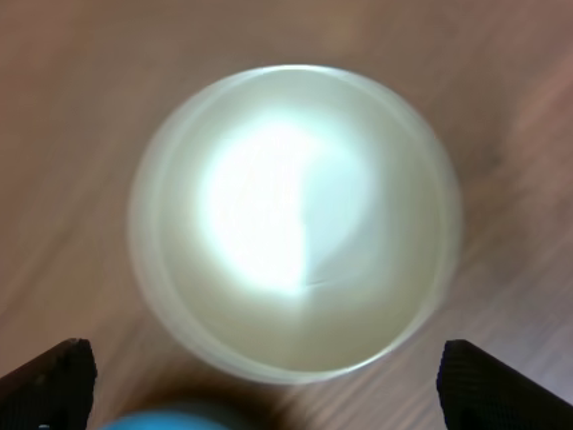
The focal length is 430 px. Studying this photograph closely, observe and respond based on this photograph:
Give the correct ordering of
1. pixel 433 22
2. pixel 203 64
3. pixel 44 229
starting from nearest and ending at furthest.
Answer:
pixel 433 22, pixel 203 64, pixel 44 229

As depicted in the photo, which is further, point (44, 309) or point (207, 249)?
point (44, 309)

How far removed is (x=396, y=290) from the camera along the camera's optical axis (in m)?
0.285

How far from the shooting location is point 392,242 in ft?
0.927

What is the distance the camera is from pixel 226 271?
0.981ft

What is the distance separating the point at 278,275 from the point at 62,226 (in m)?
0.167

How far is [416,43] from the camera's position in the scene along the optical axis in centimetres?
27.1

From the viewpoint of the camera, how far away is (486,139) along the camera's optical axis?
27.0 centimetres

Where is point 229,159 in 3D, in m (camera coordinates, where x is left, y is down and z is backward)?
(0.039, -0.038, -0.292)

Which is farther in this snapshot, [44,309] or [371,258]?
[44,309]

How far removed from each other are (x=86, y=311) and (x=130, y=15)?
0.716ft

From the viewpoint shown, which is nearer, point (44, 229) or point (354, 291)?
point (354, 291)

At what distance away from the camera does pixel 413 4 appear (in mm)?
269

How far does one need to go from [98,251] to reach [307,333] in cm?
16.3

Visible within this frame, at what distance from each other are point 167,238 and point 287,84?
134mm

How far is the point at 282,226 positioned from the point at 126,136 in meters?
0.129

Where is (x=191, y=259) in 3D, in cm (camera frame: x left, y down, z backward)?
(6.7, 3.1, -30.2)

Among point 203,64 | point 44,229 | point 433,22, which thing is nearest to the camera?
point 433,22

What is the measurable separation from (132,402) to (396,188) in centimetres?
24.5

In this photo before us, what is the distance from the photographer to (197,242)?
300 mm

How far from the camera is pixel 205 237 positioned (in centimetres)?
29.9

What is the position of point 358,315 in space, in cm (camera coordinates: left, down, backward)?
(-4.7, 6.6, -28.9)

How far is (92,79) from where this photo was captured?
30.2 cm
